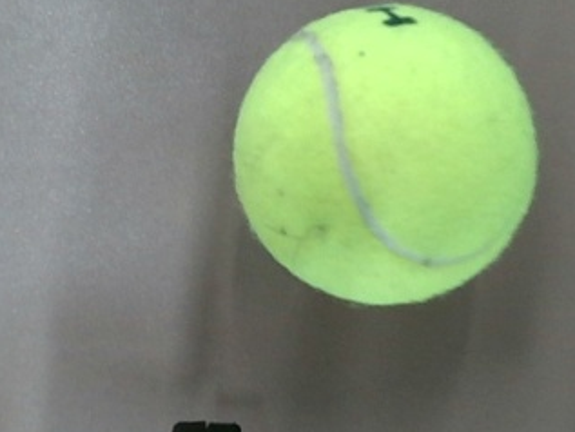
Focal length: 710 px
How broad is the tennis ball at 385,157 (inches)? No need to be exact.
about 2 in
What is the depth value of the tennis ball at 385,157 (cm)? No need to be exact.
about 11 cm
